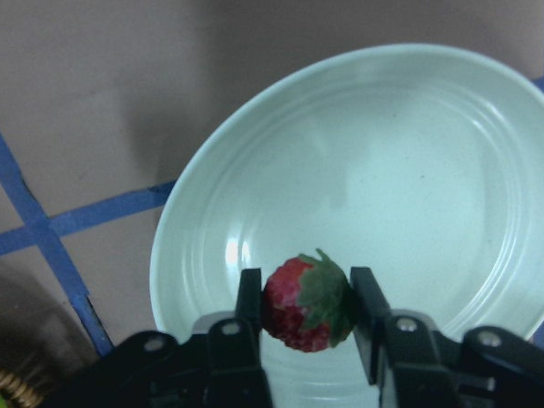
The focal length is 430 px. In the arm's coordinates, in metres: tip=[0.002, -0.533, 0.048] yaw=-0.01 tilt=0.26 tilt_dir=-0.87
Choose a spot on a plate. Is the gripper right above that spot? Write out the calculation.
Plate: at (404, 159)
Spot straight below the gripper: (308, 291)
Error right in the picture ~ 0.052 m
Error up in the picture ~ 0.035 m
Picture right, in the arm's axes = (cos(yaw), sin(yaw)) = (cos(-0.01), sin(-0.01)) = (1.000, -0.010)
Picture up, in the arm's axes = (-sin(yaw), cos(yaw)) = (0.010, 1.000)
Move = error right * picture right + error up * picture up = 0.052 * (1.000, -0.010) + 0.035 * (0.010, 1.000) = (0.052, 0.034) m
New position = tip + move = (0.002, -0.533) + (0.052, 0.034) = (0.054, -0.499) m
Distance to move = sqrt(0.052**2 + 0.034**2) = 0.062 m
Lined up (within 0.02 m)? 0.062 >= 0.02, so no
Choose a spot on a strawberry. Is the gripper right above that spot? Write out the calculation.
Strawberry: at (309, 311)
Spot straight below the gripper: (308, 291)
Error right in the picture ~ -0.005 m
Error up in the picture ~ 0.010 m (measured in the arm's xy plane; from this camera angle, the point appears below the landing spot)
Picture right, in the arm's axes = (cos(yaw), sin(yaw)) = (cos(-0.01), sin(-0.01)) = (1.000, -0.010)
Picture up, in the arm's axes = (-sin(yaw), cos(yaw)) = (0.010, 1.000)
Move = error right * picture right + error up * picture up = -0.005 * (1.000, -0.010) + 0.010 * (0.010, 1.000) = (-0.005, 0.010) m
New position = tip + move = (0.002, -0.533) + (-0.005, 0.010) = (-0.003, -0.523) m
Distance to move = sqrt((-0.005)**2 + 0.010**2) = 0.011 m
Lined up (within 0.02 m)? 0.011 < 0.02, so yes
